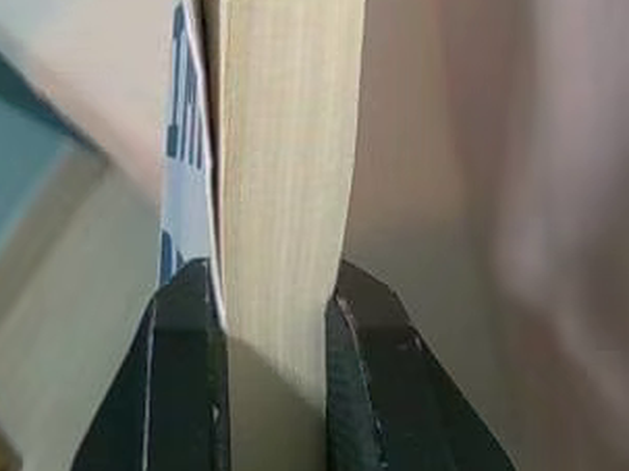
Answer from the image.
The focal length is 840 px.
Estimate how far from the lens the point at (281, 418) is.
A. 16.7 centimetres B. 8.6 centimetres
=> B
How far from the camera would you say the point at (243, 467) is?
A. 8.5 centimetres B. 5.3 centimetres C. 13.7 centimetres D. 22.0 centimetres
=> A
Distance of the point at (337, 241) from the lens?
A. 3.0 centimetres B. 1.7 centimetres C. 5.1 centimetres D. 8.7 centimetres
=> D
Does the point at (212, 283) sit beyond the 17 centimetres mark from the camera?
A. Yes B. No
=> B
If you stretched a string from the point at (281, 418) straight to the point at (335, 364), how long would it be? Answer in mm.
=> 8 millimetres
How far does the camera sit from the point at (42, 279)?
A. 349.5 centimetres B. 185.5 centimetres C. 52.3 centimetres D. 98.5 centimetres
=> D
